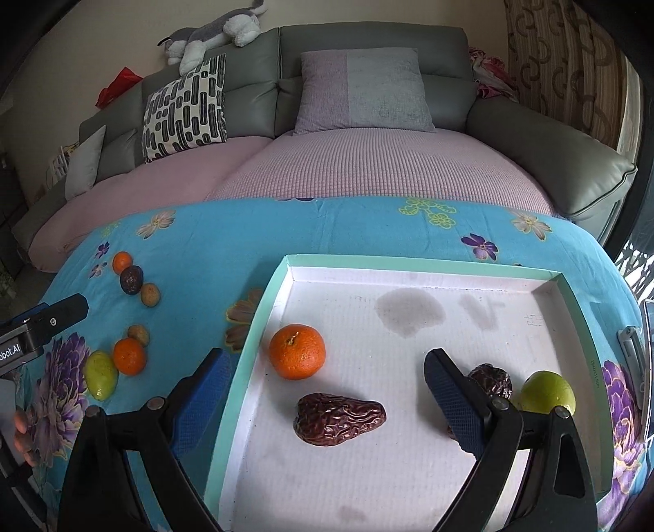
Comparing how far point 231,189 and point 300,257 are from the camera, the farther is point 231,189.
Point 462,121 lies at roughly 65.0 cm from the camera.
The distance between the lens and point 124,171 is 88.9 cm.
Seen from the camera, of point 540,259 and point 399,434 the further one is point 540,259.
Point 312,170 lies at roughly 41.9 cm from the camera.
